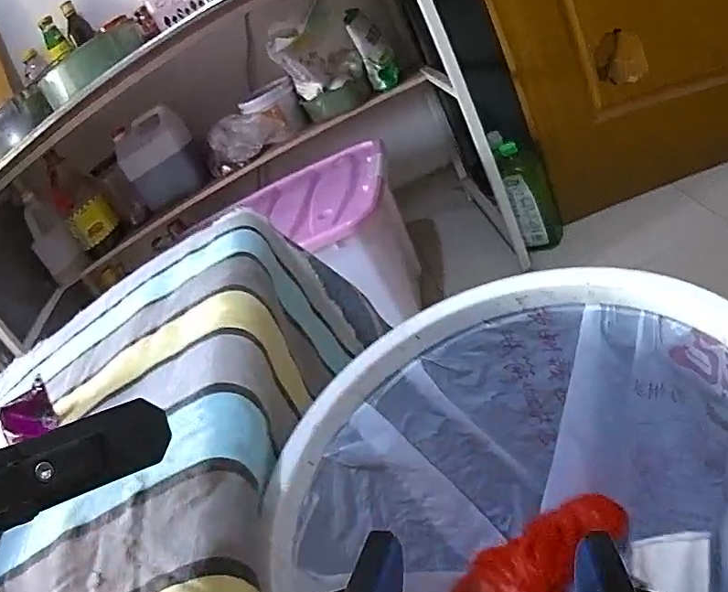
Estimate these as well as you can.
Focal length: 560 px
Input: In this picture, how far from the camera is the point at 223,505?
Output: 0.205 metres
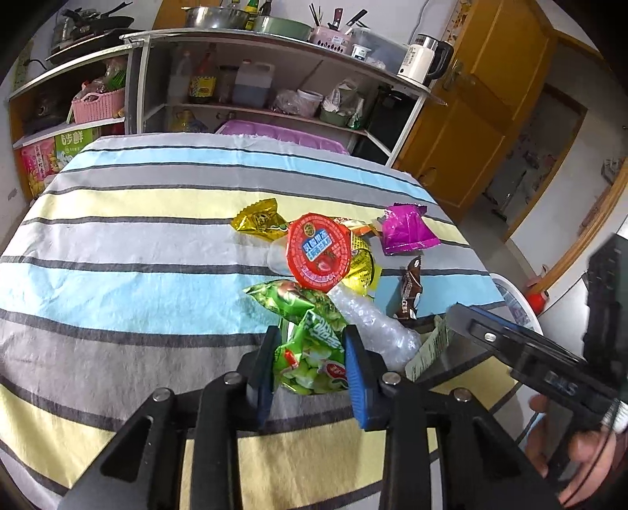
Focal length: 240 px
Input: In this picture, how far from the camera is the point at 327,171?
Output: 0.310 metres
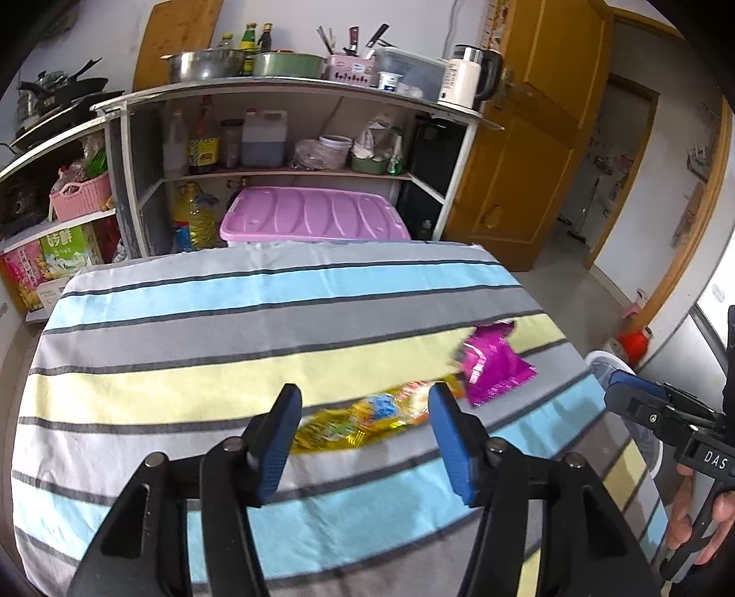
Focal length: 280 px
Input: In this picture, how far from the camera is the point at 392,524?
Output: 0.129 metres
